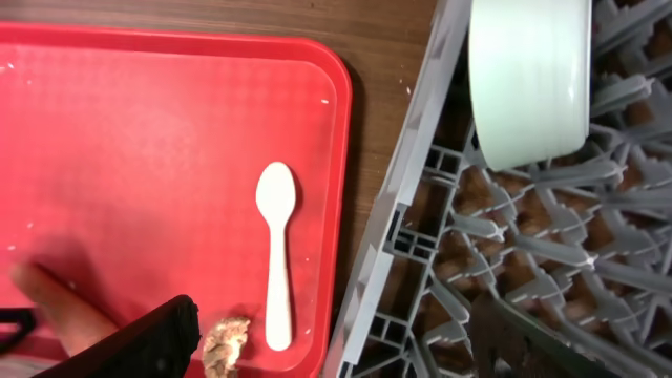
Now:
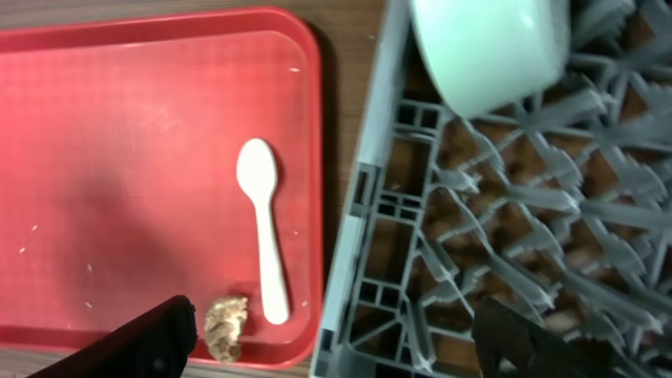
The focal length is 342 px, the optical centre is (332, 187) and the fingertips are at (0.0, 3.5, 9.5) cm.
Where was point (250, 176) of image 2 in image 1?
[269, 199]
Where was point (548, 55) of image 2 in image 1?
[584, 124]
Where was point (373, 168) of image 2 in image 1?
[405, 207]
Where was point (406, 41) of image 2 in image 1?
[447, 92]
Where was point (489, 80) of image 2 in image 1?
[528, 140]
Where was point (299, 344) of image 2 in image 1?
[298, 373]
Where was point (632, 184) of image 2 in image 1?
[627, 245]
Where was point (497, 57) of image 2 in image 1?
[539, 121]
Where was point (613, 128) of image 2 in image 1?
[614, 193]
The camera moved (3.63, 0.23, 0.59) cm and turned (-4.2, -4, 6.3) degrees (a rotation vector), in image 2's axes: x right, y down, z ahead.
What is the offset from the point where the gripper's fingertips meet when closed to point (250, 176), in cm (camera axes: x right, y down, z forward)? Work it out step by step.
In image 1: (269, 199)
Lens distortion: small
With the camera's turn undone = (269, 199) rotated by (4.2, 4, -6.3) degrees = (294, 179)
Shift in x = 294 - 250 = 44 px
Pixels from centre = 294 - 332 = -38 px
Depth = (focal length * move right - pixels from centre * move ahead) / shift = (342 * 3.63 - (-38) * 0.59) / 44 = (1241.46 - (-22.42)) / 44 = 1263.88 / 44 = 28.7 cm
Right of the camera = (x - centre x) * depth / focal length = (250 - 332) * 28.7 / 342 = -6.9 cm
Down from the camera = (y - centre y) * depth / focal length = (176 - 187) * 28.7 / 342 = -0.9 cm
Offset = (right, down, depth) - fingertips = (-6.9, -0.9, 28.7) - (0.0, 3.5, 9.5) = (-6.9, -4.4, 19.2) cm
Would closing now pinch that exact spot? no
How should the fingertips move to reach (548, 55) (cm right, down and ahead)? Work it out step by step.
In image 1: (584, 124)
Lens distortion: small
With the camera's turn undone = (584, 124) rotated by (4.2, 4, -6.3) degrees = (618, 62)
Shift in x = 618 - 548 = 70 px
Pixels from centre = 618 - 332 = 286 px
Depth = (focal length * move right - pixels from centre * move ahead) / shift = (342 * 3.63 - 286 * 0.59) / 70 = (1241.46 - 168.74) / 70 = 1072.72 / 70 = 15.3 cm
Right of the camera: about 9.8 cm
Down from the camera: about -6.0 cm
Offset = (right, down, depth) - fingertips = (9.8, -6.0, 15.3) - (0.0, 3.5, 9.5) = (9.8, -9.5, 5.8) cm
Would closing now pinch that exact spot? no
